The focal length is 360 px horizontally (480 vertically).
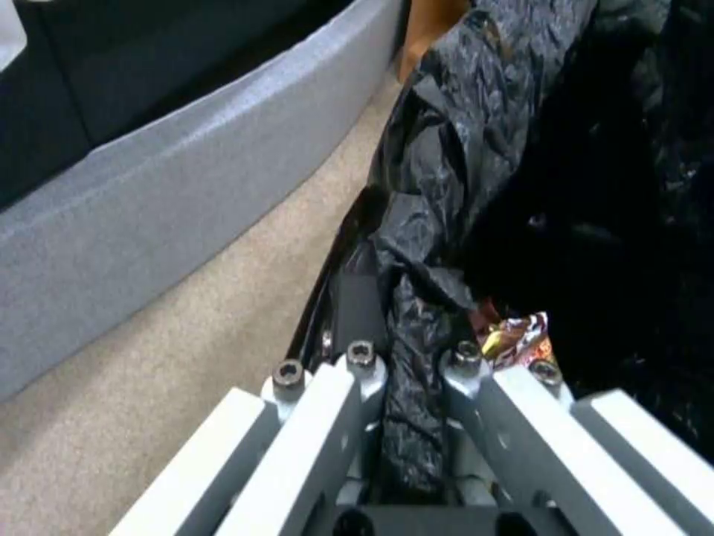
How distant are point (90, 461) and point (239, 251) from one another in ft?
0.95

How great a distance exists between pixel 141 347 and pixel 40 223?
7.04 inches

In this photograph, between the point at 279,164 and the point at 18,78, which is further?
the point at 279,164

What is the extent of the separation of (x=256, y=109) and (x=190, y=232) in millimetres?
164

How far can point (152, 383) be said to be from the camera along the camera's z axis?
48.0 cm

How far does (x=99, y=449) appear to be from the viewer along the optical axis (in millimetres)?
433

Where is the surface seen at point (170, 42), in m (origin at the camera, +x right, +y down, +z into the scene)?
(-0.213, -0.196, 0.415)

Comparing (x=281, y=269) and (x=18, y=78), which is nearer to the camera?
(x=18, y=78)

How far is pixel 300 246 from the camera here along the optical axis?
2.052 feet

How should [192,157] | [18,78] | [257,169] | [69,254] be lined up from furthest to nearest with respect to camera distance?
[257,169] > [192,157] > [69,254] > [18,78]

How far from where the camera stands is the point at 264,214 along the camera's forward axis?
0.64m

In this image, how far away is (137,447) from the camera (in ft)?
1.44

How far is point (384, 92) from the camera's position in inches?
34.93

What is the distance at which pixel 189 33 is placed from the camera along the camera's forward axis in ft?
1.40

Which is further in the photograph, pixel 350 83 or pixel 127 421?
pixel 350 83

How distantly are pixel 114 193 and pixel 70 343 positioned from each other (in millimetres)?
176

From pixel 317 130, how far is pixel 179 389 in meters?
0.39

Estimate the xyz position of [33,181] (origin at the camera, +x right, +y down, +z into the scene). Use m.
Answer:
(-0.324, -0.066, 0.362)

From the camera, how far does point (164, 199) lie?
0.46 meters

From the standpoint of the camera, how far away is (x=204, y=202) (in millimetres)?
516

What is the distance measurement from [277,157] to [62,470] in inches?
16.51

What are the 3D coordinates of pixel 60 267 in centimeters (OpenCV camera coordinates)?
(-33.3, -0.1, 40.6)

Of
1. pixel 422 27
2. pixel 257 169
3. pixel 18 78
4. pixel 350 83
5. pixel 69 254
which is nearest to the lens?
pixel 18 78
